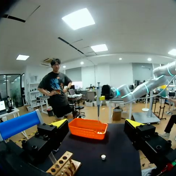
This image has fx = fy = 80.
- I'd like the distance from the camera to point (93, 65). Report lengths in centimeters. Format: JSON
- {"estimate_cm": 549.4}
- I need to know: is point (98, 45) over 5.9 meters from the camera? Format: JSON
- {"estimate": false}
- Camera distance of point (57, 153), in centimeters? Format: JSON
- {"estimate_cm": 31.7}
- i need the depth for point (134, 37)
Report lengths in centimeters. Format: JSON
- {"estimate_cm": 177.3}
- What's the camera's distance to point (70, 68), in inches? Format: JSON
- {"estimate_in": 247.0}
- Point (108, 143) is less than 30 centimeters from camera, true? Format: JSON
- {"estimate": false}
